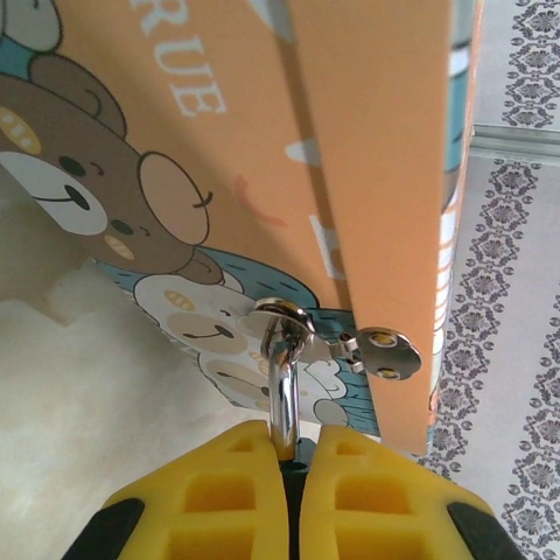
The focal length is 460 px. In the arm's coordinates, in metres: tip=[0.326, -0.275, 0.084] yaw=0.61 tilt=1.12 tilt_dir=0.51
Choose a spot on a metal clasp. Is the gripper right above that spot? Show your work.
Metal clasp: at (384, 354)
Where the gripper would land: (56, 353)
Error right in the picture ≈ 0.008 m
Error up in the picture ≈ 0.025 m
Picture right, in the arm's axes = (cos(yaw), sin(yaw)) = (cos(0.61), sin(0.61)) = (0.820, 0.573)
Picture up, in the arm's axes = (-sin(yaw), cos(yaw)) = (-0.573, 0.820)
Move = error right * picture right + error up * picture up = 0.008 * (0.820, 0.573) + 0.025 * (-0.573, 0.820) = (-0.008, 0.025) m
New position = tip + move = (0.326, -0.275) + (-0.008, 0.025) = (0.318, -0.250) m
Distance to move = sqrt((-0.008)^2 + 0.025^2) = 0.026 m
Lined up (within 0.02 m)? 0.026 >= 0.02, so no
